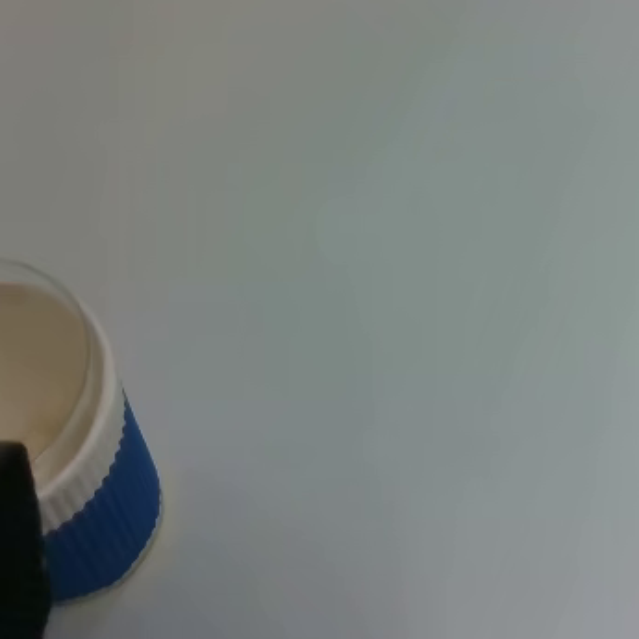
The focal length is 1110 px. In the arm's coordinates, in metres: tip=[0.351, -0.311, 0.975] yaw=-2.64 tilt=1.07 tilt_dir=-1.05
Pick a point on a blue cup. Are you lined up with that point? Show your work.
Blue cup: pixel (41, 439)
Spot straight below the gripper: below the image
Offset right in the image: about -0.114 m
Offset up in the image: about 0.091 m
Image right, in the arm's axes = (cos(yaw), sin(yaw)) = (cos(-2.64), sin(-2.64)) = (-0.877, -0.481)
Image up, in the arm's axes = (-sin(yaw), cos(yaw)) = (0.481, -0.877)
Move = offset right * image right + offset up * image up = -0.114 * (-0.877, -0.481) + 0.091 * (0.481, -0.877) = (0.144, -0.025) m
Goal = tip + move = (0.351, -0.311) + (0.144, -0.025) = (0.495, -0.336) m
Length of the move = sqrt(0.144^2 + (-0.025)^2) = 0.146 m
Lined up (within 0.02 m)? 0.146 >= 0.02, so no
